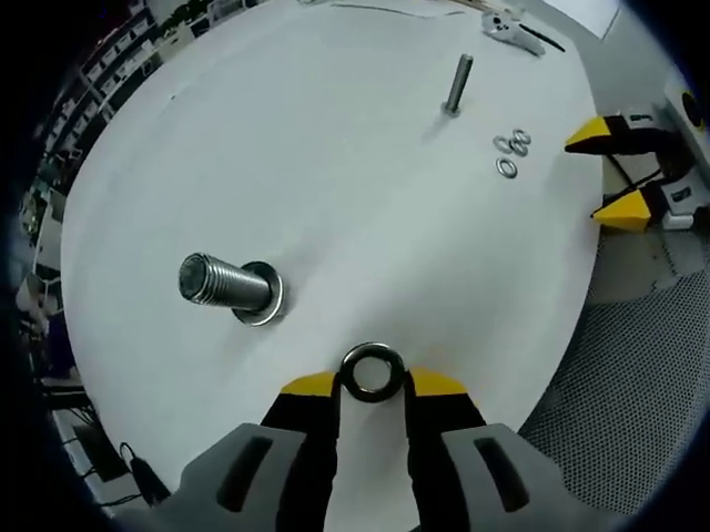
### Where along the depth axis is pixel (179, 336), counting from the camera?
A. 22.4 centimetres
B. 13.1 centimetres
B. 13.1 centimetres

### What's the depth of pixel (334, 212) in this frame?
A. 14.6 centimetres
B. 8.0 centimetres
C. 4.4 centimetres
A. 14.6 centimetres

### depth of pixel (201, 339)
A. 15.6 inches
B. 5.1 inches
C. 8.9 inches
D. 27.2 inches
B. 5.1 inches

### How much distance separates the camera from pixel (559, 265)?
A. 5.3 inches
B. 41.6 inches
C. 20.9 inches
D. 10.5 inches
A. 5.3 inches

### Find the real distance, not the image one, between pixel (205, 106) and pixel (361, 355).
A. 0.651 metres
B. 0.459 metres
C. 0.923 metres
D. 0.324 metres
D. 0.324 metres

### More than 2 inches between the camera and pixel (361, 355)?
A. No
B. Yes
B. Yes

